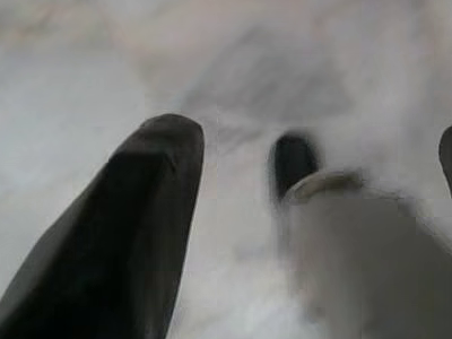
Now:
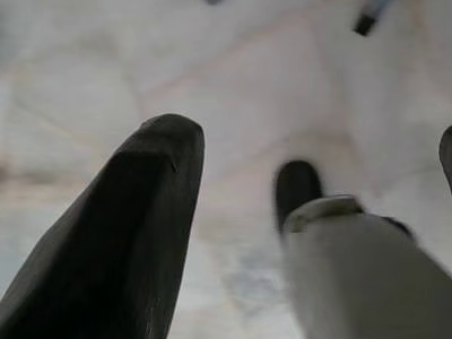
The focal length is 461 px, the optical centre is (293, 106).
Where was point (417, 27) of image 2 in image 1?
out of view
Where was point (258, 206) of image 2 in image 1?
[189, 41]
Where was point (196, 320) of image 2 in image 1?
hidden
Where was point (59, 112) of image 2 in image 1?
out of view
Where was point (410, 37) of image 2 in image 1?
out of view
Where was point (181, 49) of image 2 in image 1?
out of view
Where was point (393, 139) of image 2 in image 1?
out of view
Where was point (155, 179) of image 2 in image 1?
on the gripper
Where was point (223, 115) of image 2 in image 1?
out of view
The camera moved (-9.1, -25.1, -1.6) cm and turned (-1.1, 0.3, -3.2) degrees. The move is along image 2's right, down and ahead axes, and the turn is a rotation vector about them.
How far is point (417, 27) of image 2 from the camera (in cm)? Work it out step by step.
Match in image 1: out of view, so can't triangulate
Depth ~ 65.0 cm
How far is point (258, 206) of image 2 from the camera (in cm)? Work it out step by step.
Match in image 1: (189, 41)
Lens distortion: small
With the camera's turn undone = (189, 41) rotated by (1.1, -0.3, 3.2) degrees = (190, 26)
Parallax in y = 26 - 206 = -180 px
Pixels from centre = 26 - 106 = -80 px
Depth = (focal length * move down - pixels from centre * move ahead) / parallax = (461 * (-25.1) - (-80) * (-1.6)) / (-180) = (-11571.1 - 128) / (-180) = -11699.1 / (-180) = 65.0 cm
